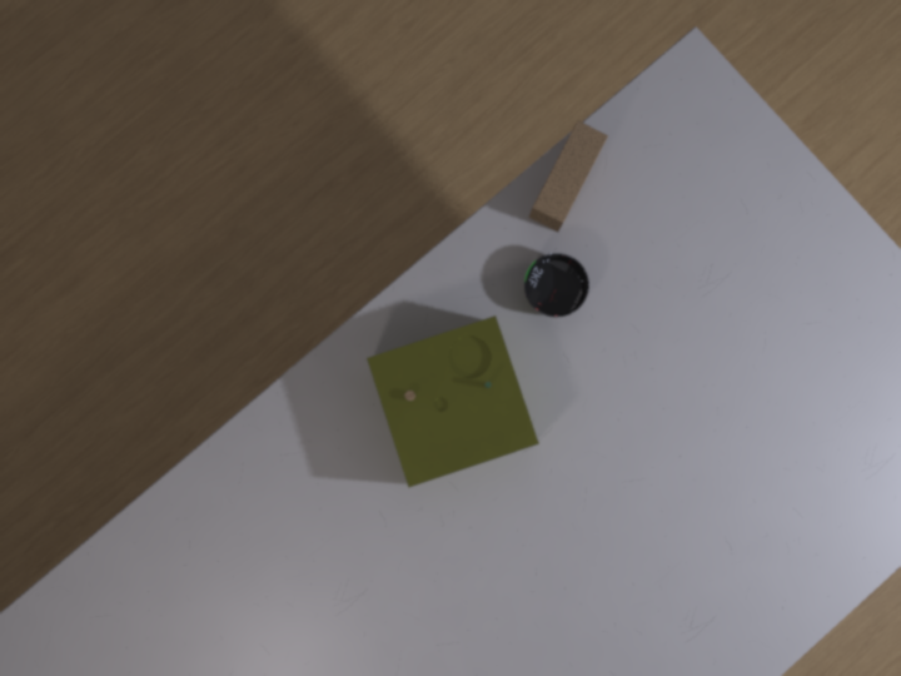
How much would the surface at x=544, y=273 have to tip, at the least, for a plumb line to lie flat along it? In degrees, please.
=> 90 degrees
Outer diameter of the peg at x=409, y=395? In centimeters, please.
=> 1.2 centimeters
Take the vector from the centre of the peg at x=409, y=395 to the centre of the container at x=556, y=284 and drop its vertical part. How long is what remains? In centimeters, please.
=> 23.0 centimeters
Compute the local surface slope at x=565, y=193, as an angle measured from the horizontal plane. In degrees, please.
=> 0 degrees
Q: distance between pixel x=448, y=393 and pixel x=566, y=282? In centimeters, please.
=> 21.9 centimeters
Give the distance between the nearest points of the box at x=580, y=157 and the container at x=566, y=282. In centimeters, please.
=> 3.3 centimeters
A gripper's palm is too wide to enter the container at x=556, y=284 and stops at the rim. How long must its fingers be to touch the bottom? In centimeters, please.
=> 2.7 centimeters
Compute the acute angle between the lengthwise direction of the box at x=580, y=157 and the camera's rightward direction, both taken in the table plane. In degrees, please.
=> 63 degrees
